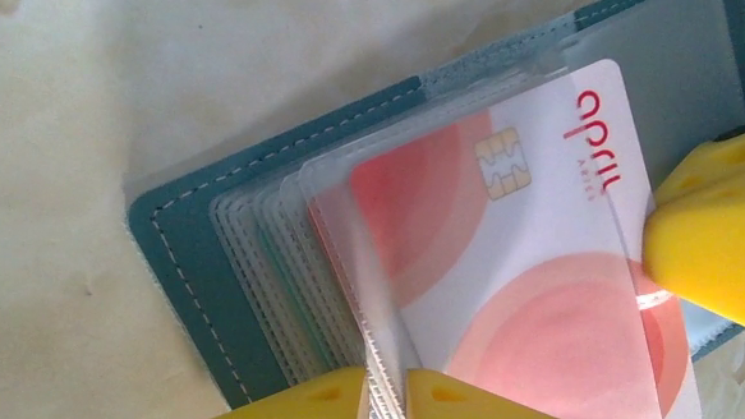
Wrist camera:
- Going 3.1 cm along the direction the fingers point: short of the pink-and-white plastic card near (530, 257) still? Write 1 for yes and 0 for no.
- 0
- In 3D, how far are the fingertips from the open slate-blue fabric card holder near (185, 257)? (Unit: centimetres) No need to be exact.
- around 4 cm
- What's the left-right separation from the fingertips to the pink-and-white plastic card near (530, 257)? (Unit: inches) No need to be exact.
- right by 1 in
